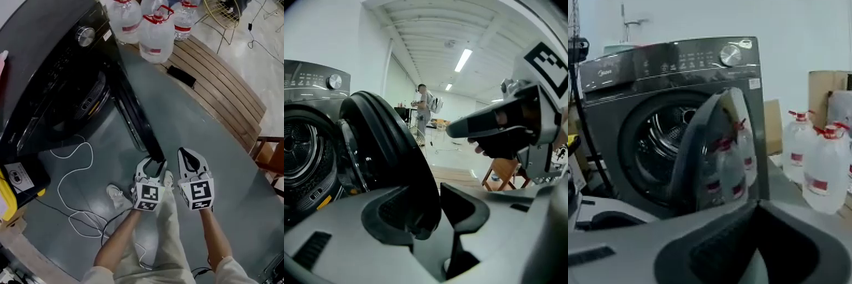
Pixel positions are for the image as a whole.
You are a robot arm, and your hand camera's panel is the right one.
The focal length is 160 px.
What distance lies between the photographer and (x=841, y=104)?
110.6cm

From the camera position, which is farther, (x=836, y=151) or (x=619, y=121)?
(x=836, y=151)

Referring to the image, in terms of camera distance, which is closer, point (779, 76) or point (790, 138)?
point (790, 138)

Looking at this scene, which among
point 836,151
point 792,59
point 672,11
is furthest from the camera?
point 792,59

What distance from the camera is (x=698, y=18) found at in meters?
1.03

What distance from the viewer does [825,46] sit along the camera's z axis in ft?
3.67

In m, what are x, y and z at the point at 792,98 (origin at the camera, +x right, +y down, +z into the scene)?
(0.730, -0.390, 1.299)

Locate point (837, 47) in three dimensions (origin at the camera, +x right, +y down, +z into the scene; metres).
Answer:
(1.226, -0.940, 1.118)

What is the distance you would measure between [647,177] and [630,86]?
35.8 cm

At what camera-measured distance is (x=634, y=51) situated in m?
0.44

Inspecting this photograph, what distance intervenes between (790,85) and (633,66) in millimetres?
1257

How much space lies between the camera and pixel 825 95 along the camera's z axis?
127.6 centimetres

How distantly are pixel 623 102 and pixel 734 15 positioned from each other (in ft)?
3.53

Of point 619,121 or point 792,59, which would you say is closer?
point 619,121

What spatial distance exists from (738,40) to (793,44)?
1043 millimetres

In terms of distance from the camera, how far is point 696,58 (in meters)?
0.46

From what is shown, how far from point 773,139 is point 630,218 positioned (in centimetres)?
137.0

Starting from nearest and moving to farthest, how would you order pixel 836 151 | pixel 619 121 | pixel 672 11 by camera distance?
pixel 619 121
pixel 836 151
pixel 672 11

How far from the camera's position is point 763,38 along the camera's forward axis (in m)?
1.09

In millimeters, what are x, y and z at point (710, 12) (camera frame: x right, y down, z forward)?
(-51, -952, 1014)

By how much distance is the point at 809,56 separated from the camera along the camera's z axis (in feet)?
3.79

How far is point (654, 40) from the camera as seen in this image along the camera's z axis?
3.543 ft

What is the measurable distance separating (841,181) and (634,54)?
1.06m
